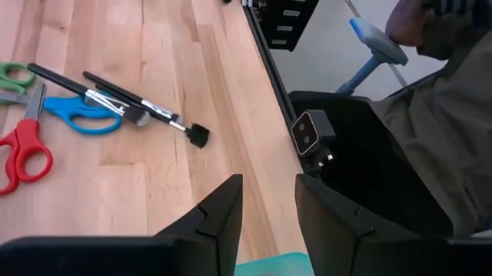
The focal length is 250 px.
(1) What left/right and up/down correction puts the teal bin seen at column 289, row 264 dead ahead of the jaws? A rough figure will do.
Solution: right: 3 centimeters, then down: 13 centimeters
(2) Project the fingertip-to-teal bin seen at column 289, row 264 vector onto the approach axis: how long is it? A rough figure will do.
Solution: 8 centimeters
(3) Can you tell how far the brush handle seen at column 64, row 81 is from the camera? A rough figure will do.
Solution: 27 centimeters
